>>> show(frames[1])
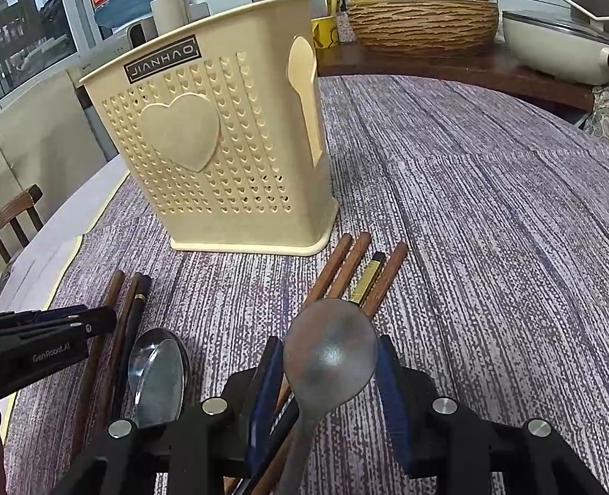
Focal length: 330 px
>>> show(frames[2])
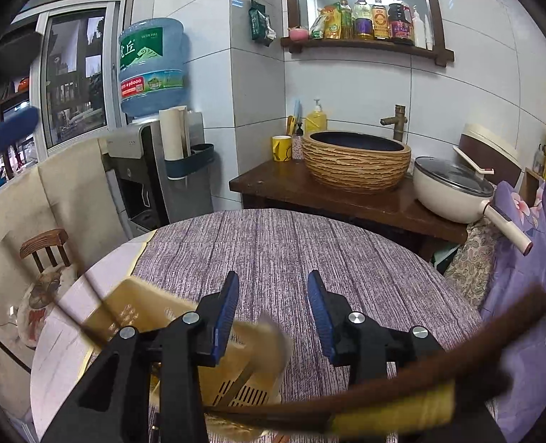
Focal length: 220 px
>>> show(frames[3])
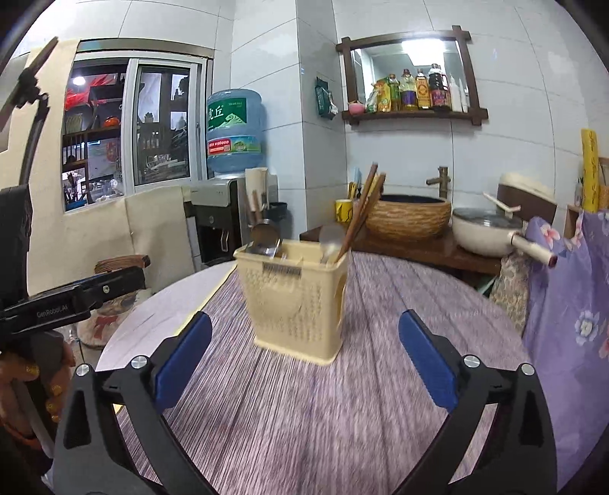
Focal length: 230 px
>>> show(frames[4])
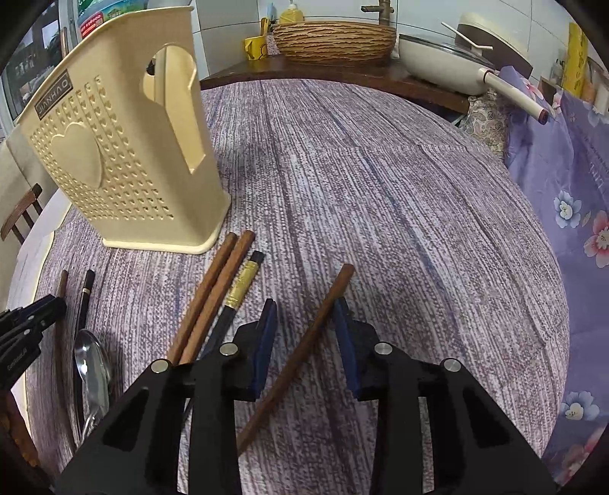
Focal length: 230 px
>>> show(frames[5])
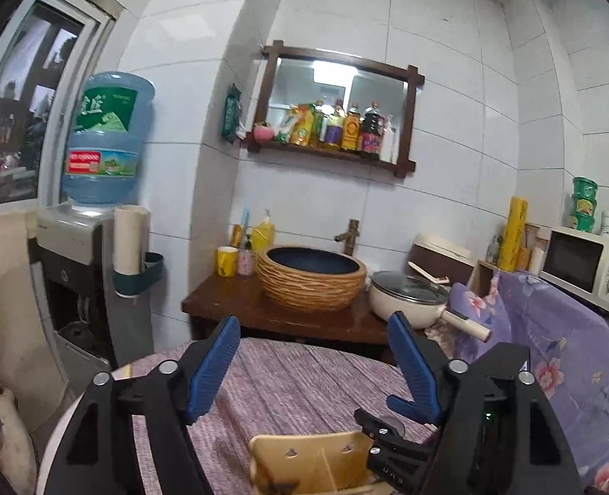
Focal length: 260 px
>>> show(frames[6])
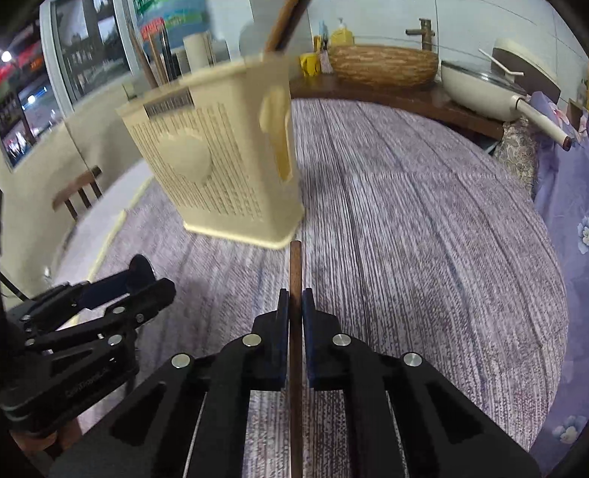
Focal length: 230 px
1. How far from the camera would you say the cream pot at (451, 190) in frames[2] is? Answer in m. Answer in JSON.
{"value_m": 0.411}
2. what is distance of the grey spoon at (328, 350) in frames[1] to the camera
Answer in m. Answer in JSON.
{"value_m": 0.110}
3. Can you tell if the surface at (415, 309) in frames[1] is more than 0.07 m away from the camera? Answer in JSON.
{"value": true}
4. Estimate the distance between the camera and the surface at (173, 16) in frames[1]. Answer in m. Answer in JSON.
{"value_m": 0.564}
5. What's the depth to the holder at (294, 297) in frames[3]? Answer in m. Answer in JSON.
{"value_m": 0.281}
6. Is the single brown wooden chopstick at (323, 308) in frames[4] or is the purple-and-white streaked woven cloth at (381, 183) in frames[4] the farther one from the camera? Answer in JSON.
{"value": "purple-and-white streaked woven cloth"}
